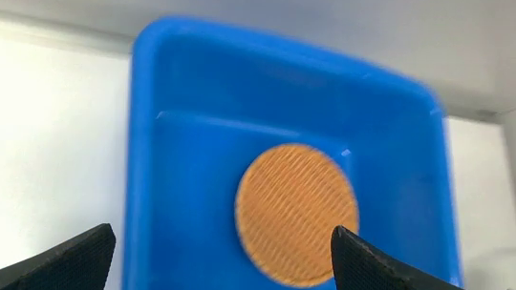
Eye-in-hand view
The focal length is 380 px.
the tan plate near x=295, y=195 range from camera:
47.5 centimetres
lateral correction for the tan plate near x=295, y=195:
right
